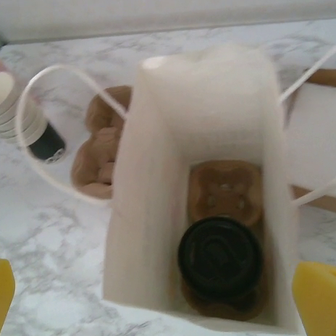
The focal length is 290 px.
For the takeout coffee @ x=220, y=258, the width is 3 in.
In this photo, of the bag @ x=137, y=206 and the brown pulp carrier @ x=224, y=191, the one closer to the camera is the bag.
